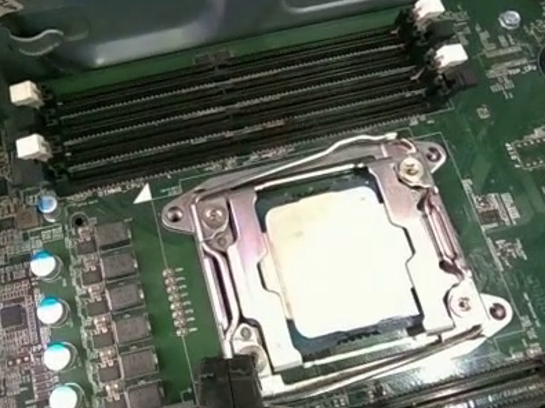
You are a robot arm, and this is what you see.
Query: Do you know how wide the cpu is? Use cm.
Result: 4.4 centimetres
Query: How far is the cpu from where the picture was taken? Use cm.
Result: 17.4 centimetres
